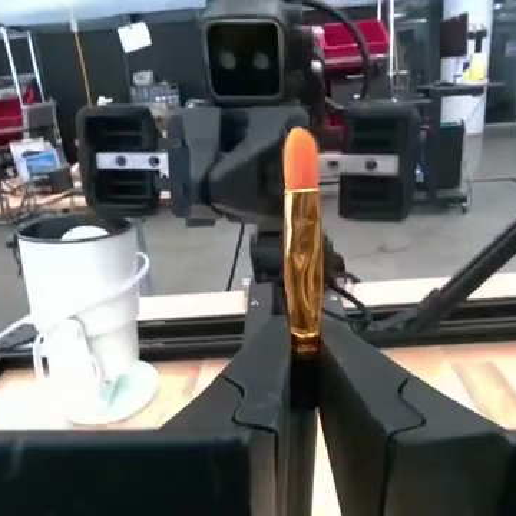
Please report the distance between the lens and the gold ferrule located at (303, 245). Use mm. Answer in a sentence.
Measured from the camera, the gold ferrule located at (303, 245) is 99 mm away.
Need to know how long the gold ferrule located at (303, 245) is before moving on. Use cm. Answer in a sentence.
Tip to tip, the gold ferrule located at (303, 245) measures about 3.4 cm.
